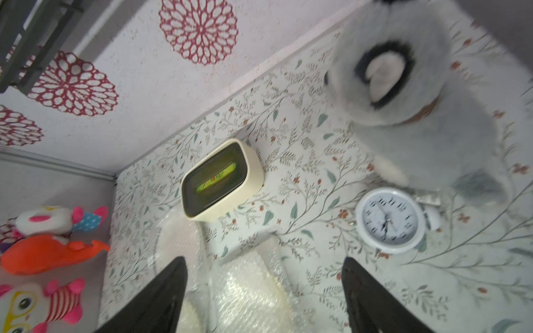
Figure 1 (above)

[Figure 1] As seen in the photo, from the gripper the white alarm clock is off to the right.
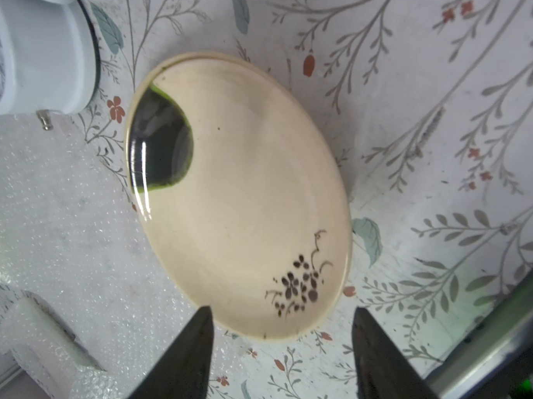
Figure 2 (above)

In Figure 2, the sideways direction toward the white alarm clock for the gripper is left.
